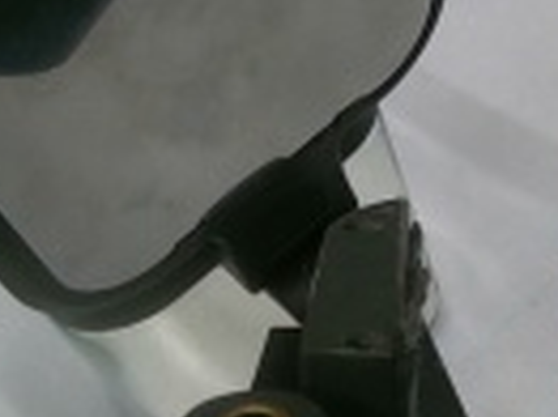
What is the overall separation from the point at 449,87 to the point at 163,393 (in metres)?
0.136

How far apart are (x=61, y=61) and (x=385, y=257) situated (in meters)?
0.037

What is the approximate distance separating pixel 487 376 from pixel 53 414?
109 mm

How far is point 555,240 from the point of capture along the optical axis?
0.732 feet

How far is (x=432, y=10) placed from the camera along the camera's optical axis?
13.2 cm

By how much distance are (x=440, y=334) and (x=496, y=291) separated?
0.017 metres

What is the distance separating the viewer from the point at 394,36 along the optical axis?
13.0 centimetres

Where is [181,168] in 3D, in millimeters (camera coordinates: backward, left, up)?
(-117, 12, 5)

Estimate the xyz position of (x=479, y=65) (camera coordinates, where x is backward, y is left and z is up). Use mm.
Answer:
(-274, -60, 43)

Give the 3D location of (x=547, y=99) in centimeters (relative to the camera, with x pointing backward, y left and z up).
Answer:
(-25.6, -7.6, 3.1)

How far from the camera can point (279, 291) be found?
0.143 m

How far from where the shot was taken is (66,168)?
0.104m

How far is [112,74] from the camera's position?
0.328ft

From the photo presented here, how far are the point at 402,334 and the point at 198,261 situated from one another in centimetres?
7.6

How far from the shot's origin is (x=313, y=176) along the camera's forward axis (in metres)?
0.139

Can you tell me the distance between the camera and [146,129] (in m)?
0.109

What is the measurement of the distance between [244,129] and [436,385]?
0.070m

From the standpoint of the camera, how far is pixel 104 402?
0.777ft
